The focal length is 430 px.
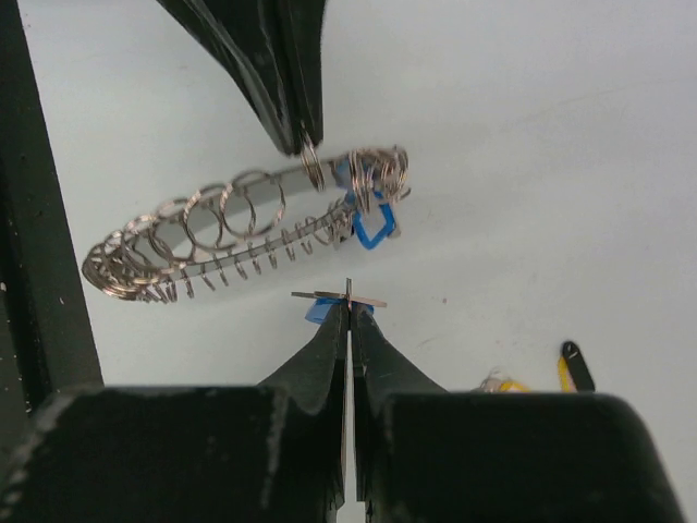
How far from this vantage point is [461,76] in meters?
0.366

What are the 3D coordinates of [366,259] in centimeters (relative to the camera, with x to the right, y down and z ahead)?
(1.0, -0.3, 32.4)

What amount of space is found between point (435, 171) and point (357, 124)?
0.073 m

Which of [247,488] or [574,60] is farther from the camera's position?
[574,60]

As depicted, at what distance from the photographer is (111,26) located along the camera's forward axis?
30.1cm

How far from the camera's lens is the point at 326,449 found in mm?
50

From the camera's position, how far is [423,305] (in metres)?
0.331

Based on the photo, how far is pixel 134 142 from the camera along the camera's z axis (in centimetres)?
29.4

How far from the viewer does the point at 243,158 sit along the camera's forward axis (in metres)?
0.311

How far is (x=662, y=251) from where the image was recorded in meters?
0.397

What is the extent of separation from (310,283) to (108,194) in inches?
5.93

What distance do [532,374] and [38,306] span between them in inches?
14.27

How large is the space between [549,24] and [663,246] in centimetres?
23.6

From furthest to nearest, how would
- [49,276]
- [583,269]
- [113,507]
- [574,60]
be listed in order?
1. [574,60]
2. [583,269]
3. [49,276]
4. [113,507]

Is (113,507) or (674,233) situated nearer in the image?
(113,507)

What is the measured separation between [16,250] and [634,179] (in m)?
0.506

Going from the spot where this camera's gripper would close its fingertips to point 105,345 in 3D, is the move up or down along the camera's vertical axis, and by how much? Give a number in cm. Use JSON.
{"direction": "down", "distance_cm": 3.6}

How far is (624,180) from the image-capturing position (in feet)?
1.300

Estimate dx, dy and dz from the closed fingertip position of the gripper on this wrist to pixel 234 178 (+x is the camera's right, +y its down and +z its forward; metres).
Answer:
(-0.082, -0.078, 0.150)

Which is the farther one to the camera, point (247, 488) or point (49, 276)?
point (49, 276)

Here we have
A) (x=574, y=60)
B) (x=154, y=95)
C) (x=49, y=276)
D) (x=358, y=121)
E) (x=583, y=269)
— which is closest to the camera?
(x=49, y=276)

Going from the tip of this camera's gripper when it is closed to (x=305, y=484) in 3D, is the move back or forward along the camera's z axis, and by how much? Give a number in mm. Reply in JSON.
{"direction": "back", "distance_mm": 97}

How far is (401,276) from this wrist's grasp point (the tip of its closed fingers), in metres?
0.184

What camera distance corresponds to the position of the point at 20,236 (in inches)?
10.80

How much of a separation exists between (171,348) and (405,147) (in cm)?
23.0

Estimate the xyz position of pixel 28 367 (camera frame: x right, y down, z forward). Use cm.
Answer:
(-20.4, 6.5, 26.5)

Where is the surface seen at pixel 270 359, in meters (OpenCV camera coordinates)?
(-0.058, 0.066, 0.298)
